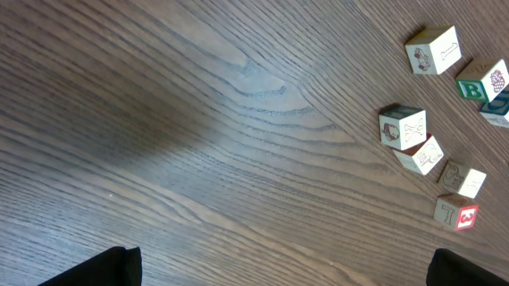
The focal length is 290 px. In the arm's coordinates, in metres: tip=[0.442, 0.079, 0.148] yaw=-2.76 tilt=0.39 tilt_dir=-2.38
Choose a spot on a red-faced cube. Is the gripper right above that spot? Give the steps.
Red-faced cube: at (455, 208)
Where the gripper would land: (204, 147)
Error right in the picture ~ 0.273 m
Error up in the picture ~ -0.089 m
Picture right, in the arm's axes = (cos(yaw), sin(yaw)) = (cos(-2.76), sin(-2.76)) = (-0.928, -0.372)
Picture up, in the arm's axes = (-sin(yaw), cos(yaw)) = (0.372, -0.928)
Move = error right * picture right + error up * picture up = 0.273 * (-0.928, -0.372) + (-0.089) * (0.372, -0.928) = (-0.286, -0.019) m
New position = tip + move = (0.442, 0.079) + (-0.286, -0.019) = (0.156, 0.060) m
Length of the move = sqrt((-0.286)**2 + (-0.019)**2) = 0.287 m
Lined up (within 0.02 m)? 0.287 >= 0.02, so no
